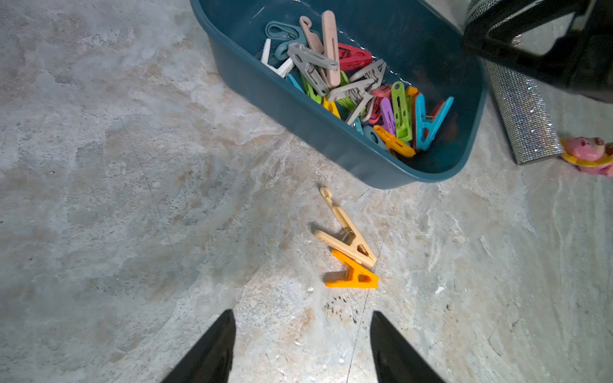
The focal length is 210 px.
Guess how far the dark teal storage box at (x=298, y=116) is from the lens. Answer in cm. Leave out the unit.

16.9

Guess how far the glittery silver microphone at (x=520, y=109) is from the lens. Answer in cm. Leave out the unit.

26.6

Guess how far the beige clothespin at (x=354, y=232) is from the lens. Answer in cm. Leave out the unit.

18.9

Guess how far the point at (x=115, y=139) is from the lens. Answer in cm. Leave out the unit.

17.2

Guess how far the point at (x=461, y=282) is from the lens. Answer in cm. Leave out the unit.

21.8

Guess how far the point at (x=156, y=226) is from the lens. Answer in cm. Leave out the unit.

16.5

